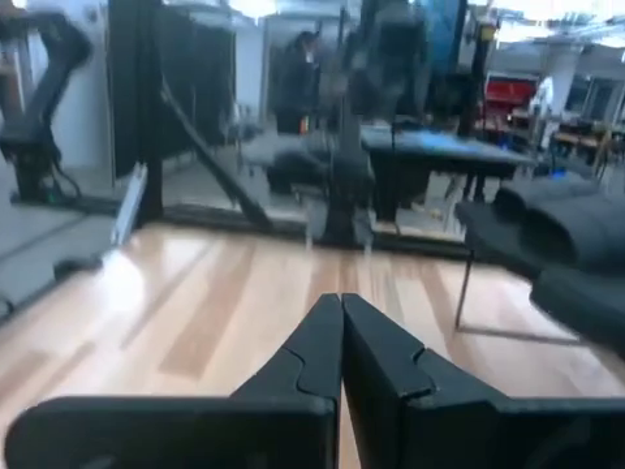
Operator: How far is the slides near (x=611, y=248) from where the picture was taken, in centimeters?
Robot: 32.1 cm, roughly.
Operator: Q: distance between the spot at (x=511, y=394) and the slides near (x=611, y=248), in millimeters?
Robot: That's roughly 199 mm.
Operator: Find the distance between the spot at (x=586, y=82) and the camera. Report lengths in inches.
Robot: That's 169.1 in.
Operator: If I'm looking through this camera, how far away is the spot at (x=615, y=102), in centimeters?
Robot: I'd estimate 421.0 cm.
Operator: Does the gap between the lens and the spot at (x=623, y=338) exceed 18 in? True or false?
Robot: False
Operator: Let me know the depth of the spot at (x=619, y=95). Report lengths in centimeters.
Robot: That's 418.4 cm.
